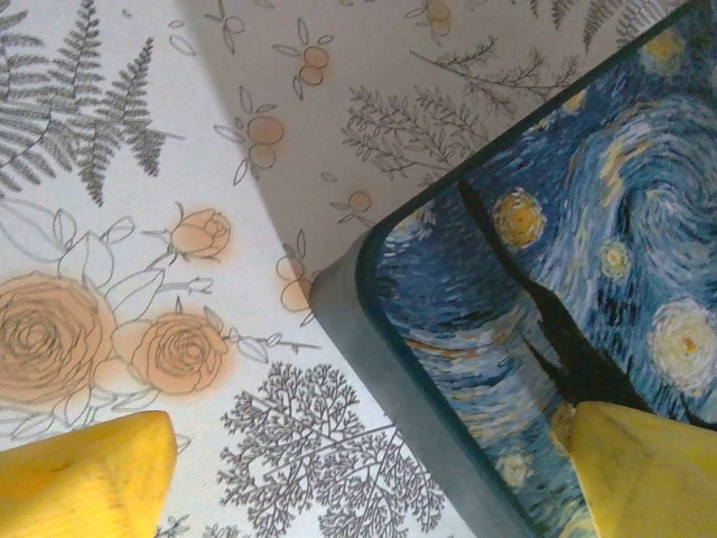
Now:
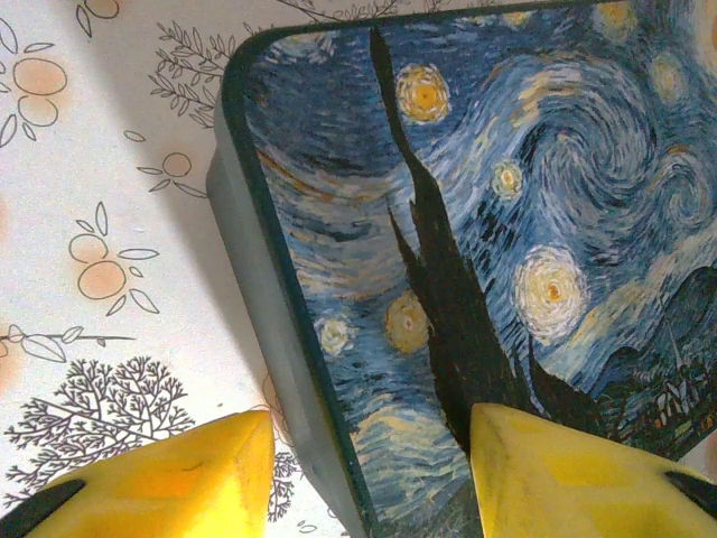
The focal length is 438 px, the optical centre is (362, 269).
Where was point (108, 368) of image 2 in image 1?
[299, 371]
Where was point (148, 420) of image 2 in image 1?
[327, 421]
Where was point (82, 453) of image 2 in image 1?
[275, 443]
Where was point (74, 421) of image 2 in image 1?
[271, 415]
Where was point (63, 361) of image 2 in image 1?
[266, 362]
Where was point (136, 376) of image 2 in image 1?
[320, 380]
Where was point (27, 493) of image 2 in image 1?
[233, 472]
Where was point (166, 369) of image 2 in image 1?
[344, 377]
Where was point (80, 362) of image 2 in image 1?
[278, 364]
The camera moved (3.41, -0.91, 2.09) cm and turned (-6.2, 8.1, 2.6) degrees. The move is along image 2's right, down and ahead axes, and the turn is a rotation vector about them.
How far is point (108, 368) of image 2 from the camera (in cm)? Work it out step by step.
Match in image 1: (299, 371)
Lens distortion: small
Corrected for the turn = (299, 371) rotated by (6.2, -8.1, -2.6) degrees = (240, 328)
Shift in x = 240 - 108 = 132 px
Pixels from centre = 240 - 362 = -122 px
Depth = (focal length · move right - pixels from centre · move ahead) / shift = (438 · 3.41 - (-122) · 2.09) / 132 = (1493.58 - (-254.98)) / 132 = 1748.56 / 132 = 13.2 cm
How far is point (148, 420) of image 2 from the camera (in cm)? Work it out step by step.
Match in image 1: (327, 421)
Lens distortion: small
Corrected for the turn = (327, 421) rotated by (6.2, -8.1, -2.6) degrees = (271, 375)
Shift in x = 271 - 148 = 123 px
Pixels from centre = 271 - 362 = -91 px
Depth = (focal length · move right - pixels from centre · move ahead) / shift = (438 · 3.41 - (-91) · 2.09) / 123 = (1493.58 - (-190.19)) / 123 = 1683.77 / 123 = 13.7 cm
